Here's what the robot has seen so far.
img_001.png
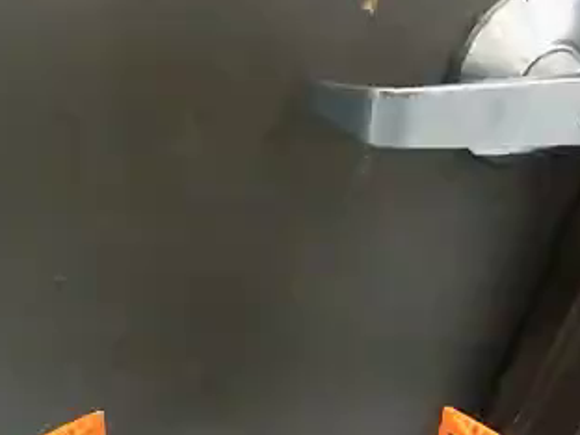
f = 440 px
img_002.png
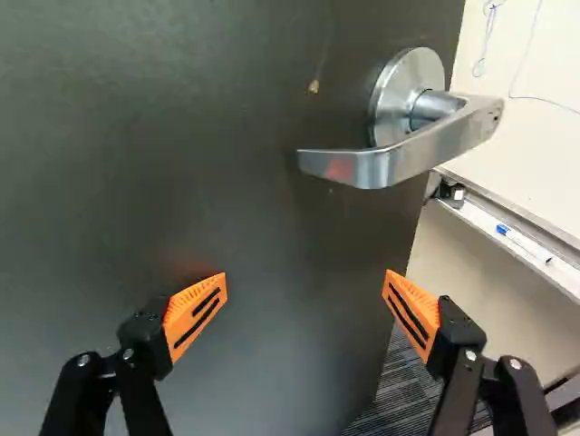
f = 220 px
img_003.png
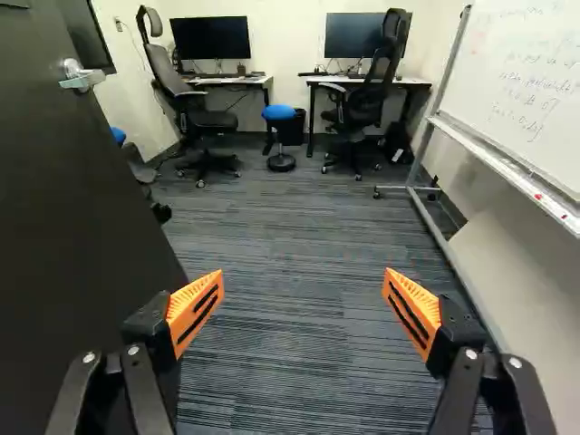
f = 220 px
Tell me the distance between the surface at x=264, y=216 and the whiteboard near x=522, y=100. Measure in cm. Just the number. 152.3
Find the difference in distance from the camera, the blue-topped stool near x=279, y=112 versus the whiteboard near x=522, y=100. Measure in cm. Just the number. 112.1
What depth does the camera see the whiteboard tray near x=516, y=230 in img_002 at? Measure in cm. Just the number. 49.7
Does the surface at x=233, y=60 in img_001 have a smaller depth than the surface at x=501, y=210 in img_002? Yes.
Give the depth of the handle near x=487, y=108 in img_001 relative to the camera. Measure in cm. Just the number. 20.6
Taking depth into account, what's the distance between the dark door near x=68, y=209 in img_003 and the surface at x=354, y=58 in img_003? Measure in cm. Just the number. 278.0
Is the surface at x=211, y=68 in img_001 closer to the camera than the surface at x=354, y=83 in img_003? Yes.
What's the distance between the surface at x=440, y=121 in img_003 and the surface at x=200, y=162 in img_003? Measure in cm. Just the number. 227.5
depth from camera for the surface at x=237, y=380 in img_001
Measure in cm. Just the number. 34.7
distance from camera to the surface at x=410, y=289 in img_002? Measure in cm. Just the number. 14.8
